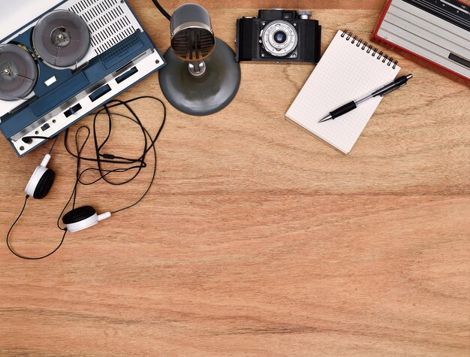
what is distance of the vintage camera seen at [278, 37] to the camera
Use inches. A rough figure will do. 37
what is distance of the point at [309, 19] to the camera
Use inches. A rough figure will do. 37
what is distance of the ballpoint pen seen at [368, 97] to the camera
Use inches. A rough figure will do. 37
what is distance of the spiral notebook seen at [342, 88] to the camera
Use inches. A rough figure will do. 37
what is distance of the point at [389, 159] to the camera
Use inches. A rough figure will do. 37
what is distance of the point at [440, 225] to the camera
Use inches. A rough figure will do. 37
